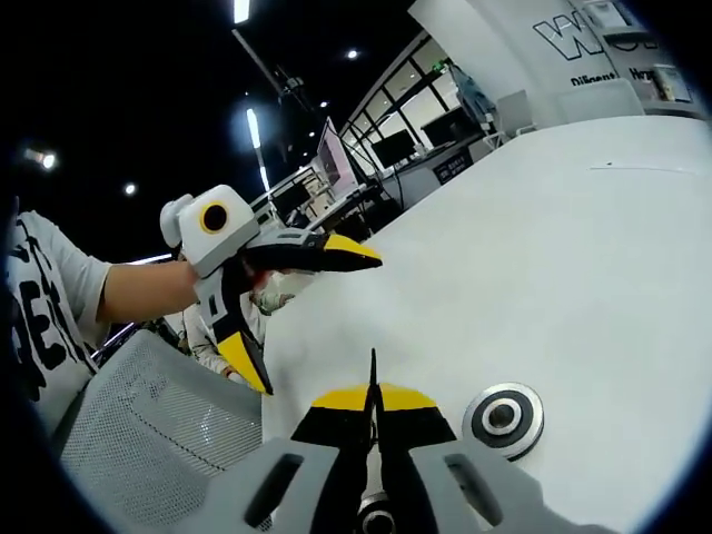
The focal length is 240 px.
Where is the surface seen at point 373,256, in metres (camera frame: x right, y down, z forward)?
(0.005, -0.013, 0.182)

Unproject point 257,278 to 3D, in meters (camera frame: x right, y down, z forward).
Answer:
(-0.119, 0.006, 0.237)

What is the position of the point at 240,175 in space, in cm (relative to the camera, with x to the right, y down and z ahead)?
(-238.6, -186.0, 372.4)

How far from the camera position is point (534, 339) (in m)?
0.121

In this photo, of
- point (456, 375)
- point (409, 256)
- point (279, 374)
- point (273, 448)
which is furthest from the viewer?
point (409, 256)

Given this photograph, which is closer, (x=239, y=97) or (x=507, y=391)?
(x=507, y=391)

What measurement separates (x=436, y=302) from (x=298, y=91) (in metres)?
0.835

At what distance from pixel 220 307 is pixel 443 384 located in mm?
170

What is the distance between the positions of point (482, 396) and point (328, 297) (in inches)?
13.26

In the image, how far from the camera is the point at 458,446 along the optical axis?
0.051m

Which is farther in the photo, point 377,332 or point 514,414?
point 377,332

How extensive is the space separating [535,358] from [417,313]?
129 millimetres

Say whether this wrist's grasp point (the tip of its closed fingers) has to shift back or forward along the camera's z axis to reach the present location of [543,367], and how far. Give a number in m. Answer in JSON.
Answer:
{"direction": "back", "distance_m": 0.024}

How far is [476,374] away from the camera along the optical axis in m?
0.131

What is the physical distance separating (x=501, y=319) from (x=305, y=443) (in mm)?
157

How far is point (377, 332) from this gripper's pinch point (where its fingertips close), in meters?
0.115

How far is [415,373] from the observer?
16.4 centimetres

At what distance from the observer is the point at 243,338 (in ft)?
0.440

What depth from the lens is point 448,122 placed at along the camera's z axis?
237.9 cm

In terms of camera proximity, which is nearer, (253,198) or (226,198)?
(226,198)

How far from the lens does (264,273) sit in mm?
235

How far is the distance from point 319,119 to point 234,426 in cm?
83.1

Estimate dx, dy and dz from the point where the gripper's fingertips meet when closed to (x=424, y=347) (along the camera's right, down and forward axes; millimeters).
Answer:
(43, -1, 57)

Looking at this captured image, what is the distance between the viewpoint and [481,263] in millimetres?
231

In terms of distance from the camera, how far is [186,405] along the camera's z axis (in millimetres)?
170

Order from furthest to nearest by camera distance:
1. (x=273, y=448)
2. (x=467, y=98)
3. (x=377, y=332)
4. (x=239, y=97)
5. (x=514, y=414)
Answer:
(x=239, y=97), (x=467, y=98), (x=377, y=332), (x=514, y=414), (x=273, y=448)

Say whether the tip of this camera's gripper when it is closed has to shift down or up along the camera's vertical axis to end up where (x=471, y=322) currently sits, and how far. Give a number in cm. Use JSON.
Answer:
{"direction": "up", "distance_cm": 2.3}
